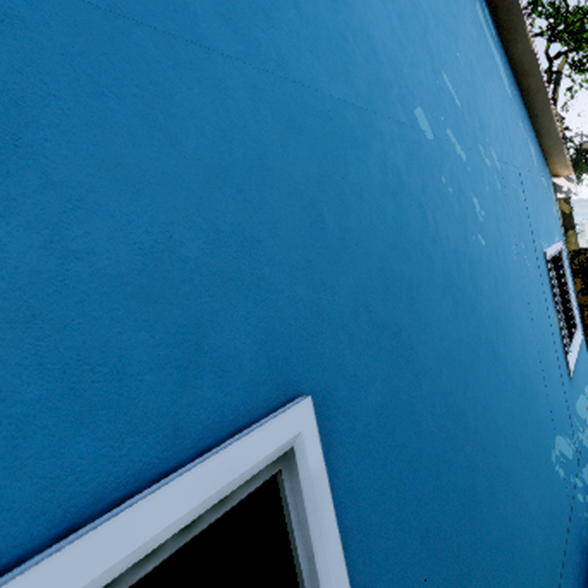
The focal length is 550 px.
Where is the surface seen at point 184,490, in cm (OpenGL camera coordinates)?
(-19, -35, -107)

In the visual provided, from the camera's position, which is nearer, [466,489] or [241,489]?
[241,489]

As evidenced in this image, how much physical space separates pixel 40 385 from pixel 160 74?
0.68m

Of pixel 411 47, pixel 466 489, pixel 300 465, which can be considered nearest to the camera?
pixel 300 465

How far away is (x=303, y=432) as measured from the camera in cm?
140

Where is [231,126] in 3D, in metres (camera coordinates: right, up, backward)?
(-0.15, 0.42, -1.39)

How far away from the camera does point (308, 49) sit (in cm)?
179

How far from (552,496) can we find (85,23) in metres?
4.16

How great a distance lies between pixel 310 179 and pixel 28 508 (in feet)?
3.64

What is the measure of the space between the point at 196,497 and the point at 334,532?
1.67ft

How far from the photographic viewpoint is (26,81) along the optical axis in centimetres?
96

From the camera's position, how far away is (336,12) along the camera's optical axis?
2.01 metres

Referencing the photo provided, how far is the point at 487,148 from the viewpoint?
398 cm

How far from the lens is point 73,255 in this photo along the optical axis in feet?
3.24

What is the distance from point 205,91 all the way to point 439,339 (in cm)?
154

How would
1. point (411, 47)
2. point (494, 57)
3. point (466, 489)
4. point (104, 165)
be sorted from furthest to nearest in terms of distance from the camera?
1. point (494, 57)
2. point (411, 47)
3. point (466, 489)
4. point (104, 165)

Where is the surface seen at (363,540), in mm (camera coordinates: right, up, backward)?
(213, -699, -1616)

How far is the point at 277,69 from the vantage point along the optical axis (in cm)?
161

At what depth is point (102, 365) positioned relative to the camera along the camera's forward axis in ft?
3.29

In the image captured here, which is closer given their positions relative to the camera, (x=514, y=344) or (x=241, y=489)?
(x=241, y=489)

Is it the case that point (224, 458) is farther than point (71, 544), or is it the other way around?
point (224, 458)

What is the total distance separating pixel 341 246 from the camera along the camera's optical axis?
1.77 metres

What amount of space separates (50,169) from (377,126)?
4.93ft
